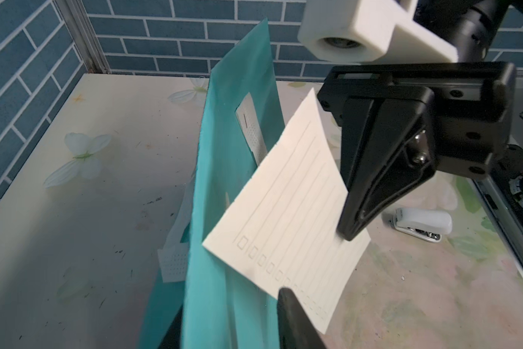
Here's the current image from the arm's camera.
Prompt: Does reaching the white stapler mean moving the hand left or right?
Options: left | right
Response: right

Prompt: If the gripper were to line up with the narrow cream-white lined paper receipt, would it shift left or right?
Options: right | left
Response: right

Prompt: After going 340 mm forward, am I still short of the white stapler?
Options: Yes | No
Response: No

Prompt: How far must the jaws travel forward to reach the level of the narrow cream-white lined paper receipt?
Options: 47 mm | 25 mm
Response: 25 mm

